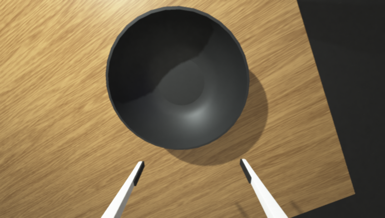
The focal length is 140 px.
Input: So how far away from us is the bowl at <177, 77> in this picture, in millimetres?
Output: roughly 228 millimetres
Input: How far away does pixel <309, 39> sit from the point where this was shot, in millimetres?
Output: roughly 903 millimetres
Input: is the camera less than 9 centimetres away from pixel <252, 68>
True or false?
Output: false
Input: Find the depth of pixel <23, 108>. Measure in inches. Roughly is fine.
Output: roughly 10 inches
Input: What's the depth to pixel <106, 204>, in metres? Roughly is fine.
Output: roughly 0.33 metres
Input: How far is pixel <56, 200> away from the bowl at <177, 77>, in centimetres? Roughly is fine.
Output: roughly 39 centimetres
